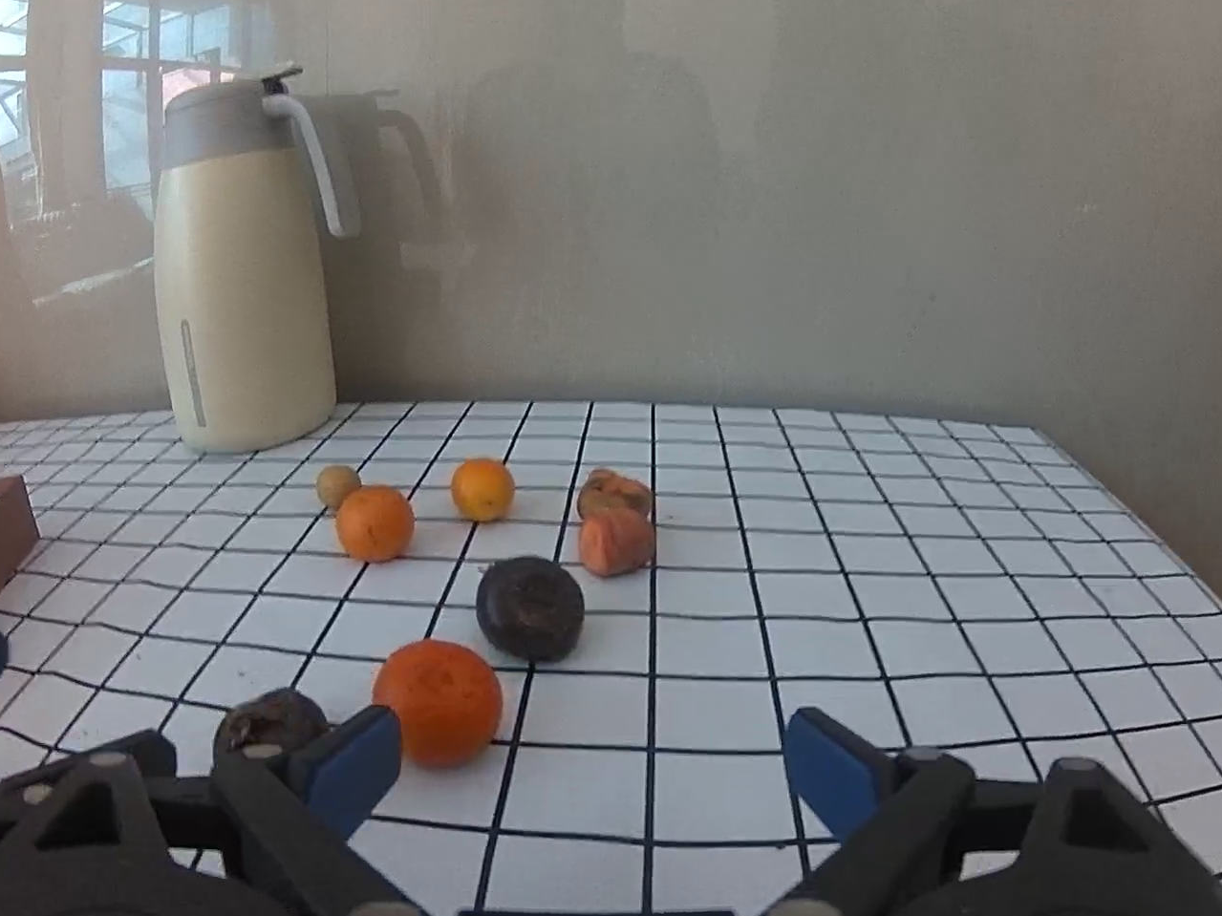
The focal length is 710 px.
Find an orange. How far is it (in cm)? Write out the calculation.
Pixel: (442, 690)
Endpoints: (409, 645), (475, 756)
Span in pixels = sqrt((475 - 409)**2 + (756 - 645)**2) = 129 px
Actual span ~ 4.2 cm
Distance from the camera = focal length * actual span / span in pixels = 710 * 4.2 / 129 = 23.1 cm
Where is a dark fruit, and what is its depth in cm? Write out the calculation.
Pixel: (527, 599)
Endpoints: (478, 595), (583, 621)
Span in pixels = sqrt((583 - 478)**2 + (621 - 595)**2) = 108 px
Actual span ~ 4.2 cm
Distance from the camera = focal length * actual span / span in pixels = 710 * 4.2 / 108 = 27.6 cm
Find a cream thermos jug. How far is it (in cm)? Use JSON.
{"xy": [235, 237], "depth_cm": 39.8}
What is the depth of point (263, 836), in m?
0.066
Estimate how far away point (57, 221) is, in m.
0.507
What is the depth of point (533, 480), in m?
0.424
